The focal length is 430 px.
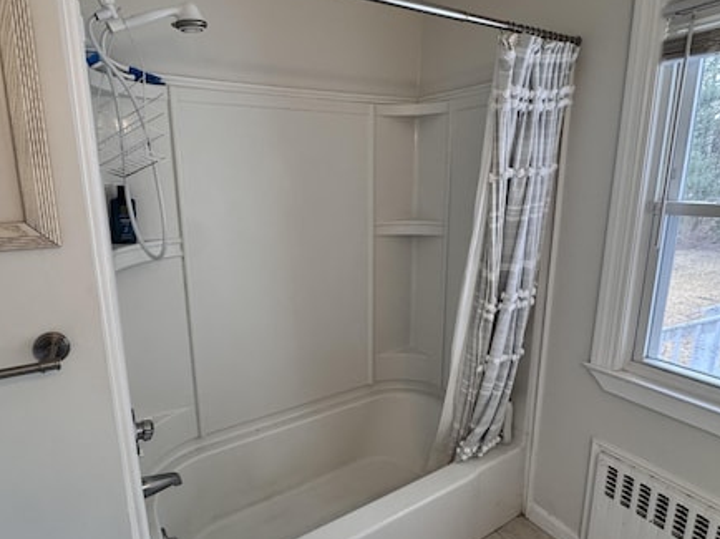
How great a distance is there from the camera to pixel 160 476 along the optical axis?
3.82 ft

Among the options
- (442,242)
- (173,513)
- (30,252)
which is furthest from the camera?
(442,242)

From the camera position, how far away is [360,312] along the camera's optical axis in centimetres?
222

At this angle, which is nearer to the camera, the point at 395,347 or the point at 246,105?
the point at 246,105

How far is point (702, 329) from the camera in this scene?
1406 mm

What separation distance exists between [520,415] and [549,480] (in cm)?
27

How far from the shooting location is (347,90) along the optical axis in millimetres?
1967

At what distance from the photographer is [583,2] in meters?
1.50

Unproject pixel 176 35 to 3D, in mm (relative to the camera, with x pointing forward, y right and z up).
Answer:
(1532, -683, 863)

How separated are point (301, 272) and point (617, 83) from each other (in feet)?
4.54

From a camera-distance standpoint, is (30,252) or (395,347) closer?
(30,252)

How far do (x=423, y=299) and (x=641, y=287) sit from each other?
1027 mm

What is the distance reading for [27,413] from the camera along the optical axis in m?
0.73

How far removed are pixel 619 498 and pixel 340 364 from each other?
1.24 metres

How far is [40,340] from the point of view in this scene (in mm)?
711

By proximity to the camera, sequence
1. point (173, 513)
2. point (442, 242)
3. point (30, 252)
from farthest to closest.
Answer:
point (442, 242) > point (173, 513) > point (30, 252)

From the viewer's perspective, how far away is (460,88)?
6.47 ft

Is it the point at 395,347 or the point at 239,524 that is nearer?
the point at 239,524

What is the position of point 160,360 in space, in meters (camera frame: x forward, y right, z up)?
(1.68, -0.82, -0.37)

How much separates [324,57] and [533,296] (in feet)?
4.39

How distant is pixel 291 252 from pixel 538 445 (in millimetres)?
1327

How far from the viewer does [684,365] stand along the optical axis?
144cm

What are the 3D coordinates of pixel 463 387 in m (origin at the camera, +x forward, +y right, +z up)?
(1.70, 0.40, -0.46)
